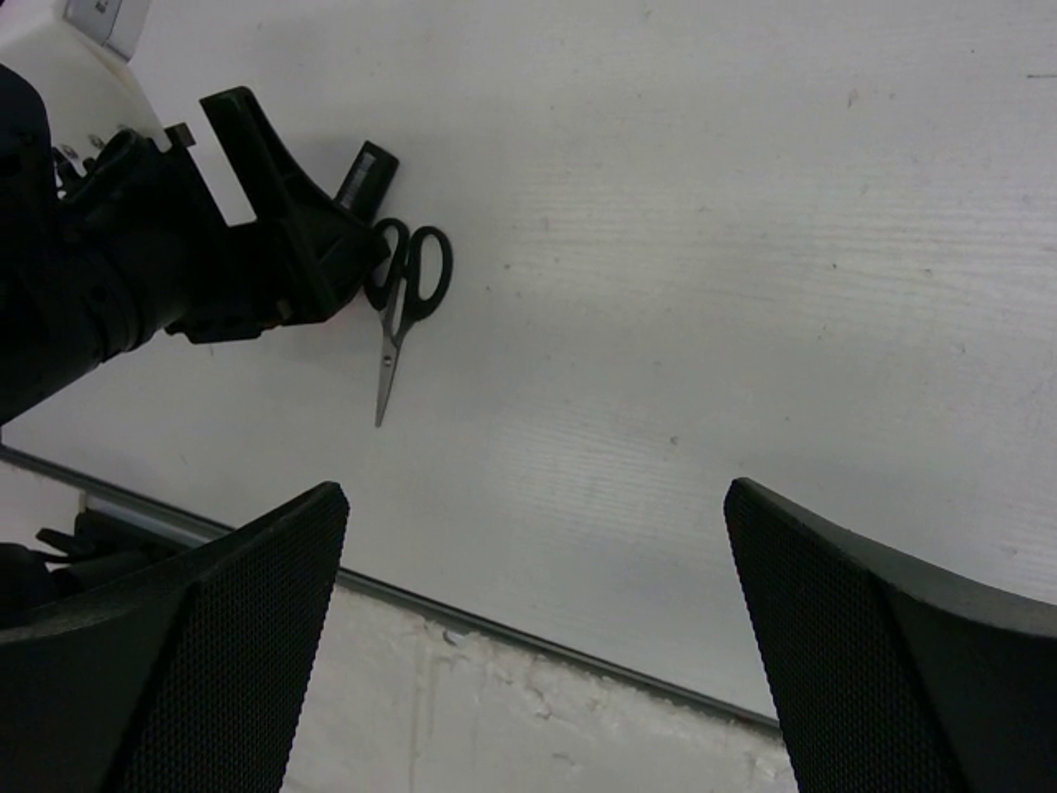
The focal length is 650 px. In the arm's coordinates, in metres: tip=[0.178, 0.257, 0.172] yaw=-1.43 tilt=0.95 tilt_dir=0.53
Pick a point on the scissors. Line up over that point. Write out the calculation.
Scissors: at (397, 306)
Going straight down, the gripper lands at: (707, 437)
Offset right in the image ≈ -0.172 m
Offset up in the image ≈ 0.069 m
Image right, in the arm's axes = (cos(yaw), sin(yaw)) = (cos(-1.43), sin(-1.43)) = (0.140, -0.990)
Image up, in the arm's axes = (-sin(yaw), cos(yaw)) = (0.990, 0.140)
Move = offset right * image right + offset up * image up = -0.172 * (0.140, -0.990) + 0.069 * (0.990, 0.140) = (0.044, 0.180) m
Target = tip + move = (0.178, 0.257) + (0.044, 0.180) = (0.222, 0.437) m
Distance to move = sqrt(0.044^2 + 0.180^2) = 0.185 m
Lined up to begin with (within 0.02 m)? 0.185 >= 0.02, so no
